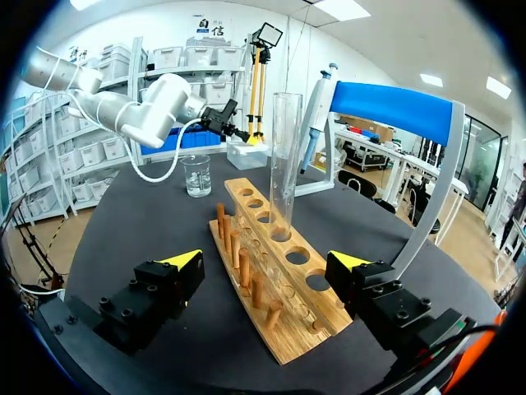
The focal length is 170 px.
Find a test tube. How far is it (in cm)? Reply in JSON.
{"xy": [288, 104], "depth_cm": 10.3}
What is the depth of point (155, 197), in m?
0.36
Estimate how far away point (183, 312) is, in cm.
14.9
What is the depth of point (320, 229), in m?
0.30
